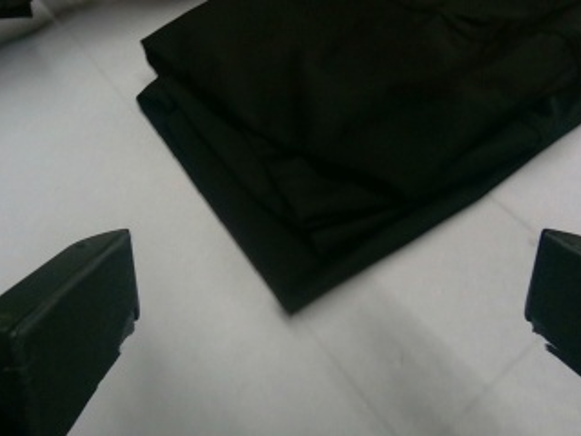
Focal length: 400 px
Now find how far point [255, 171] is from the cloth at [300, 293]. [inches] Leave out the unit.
2.3

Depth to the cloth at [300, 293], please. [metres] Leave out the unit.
0.146

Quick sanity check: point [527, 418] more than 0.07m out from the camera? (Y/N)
Y

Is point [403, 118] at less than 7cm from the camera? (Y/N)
N

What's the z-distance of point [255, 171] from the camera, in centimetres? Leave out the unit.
17.4

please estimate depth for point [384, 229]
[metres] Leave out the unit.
0.152

